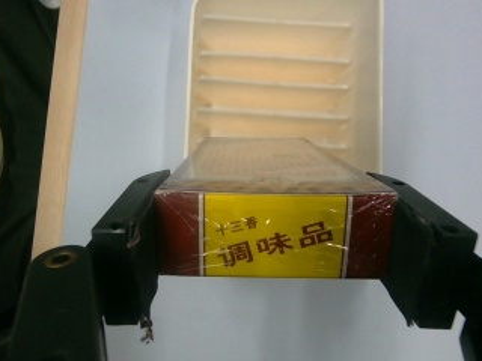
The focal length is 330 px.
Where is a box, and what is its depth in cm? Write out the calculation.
Position in the image: (271, 212)
Opposite edges: (157, 208), (393, 208)
Span in pixels = 393 - 157 = 236 px
True span ≈ 5.7 cm
Distance from the camera = focal length · true span / span in pixels = 330 · 5.7 / 236 = 8.0 cm
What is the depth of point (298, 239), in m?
0.08
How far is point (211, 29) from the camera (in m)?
0.27
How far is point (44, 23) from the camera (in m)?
0.36
